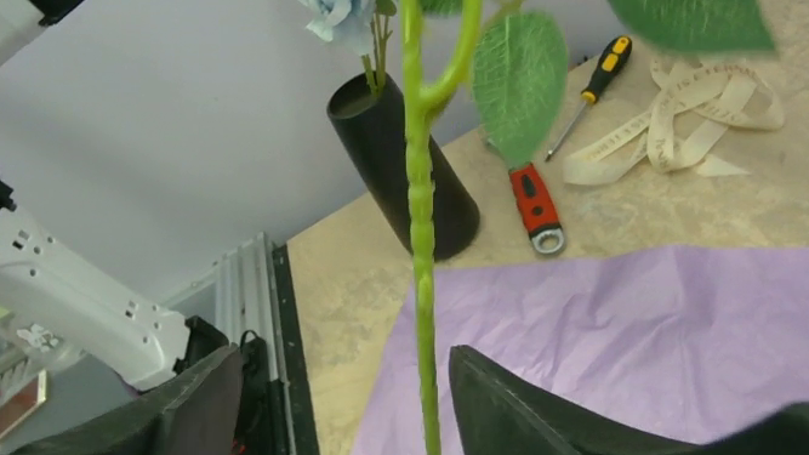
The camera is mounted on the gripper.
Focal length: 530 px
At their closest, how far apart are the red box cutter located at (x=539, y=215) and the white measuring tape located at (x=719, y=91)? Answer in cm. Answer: about 2.2 centimetres
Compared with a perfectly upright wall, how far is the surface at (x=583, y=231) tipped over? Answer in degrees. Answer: about 90 deg
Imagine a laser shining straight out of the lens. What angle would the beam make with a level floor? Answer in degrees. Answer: about 42 deg
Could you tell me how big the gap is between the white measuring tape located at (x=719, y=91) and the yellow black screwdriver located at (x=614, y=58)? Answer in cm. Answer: about 4.0 centimetres
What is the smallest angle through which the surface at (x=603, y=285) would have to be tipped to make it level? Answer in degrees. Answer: about 6 deg
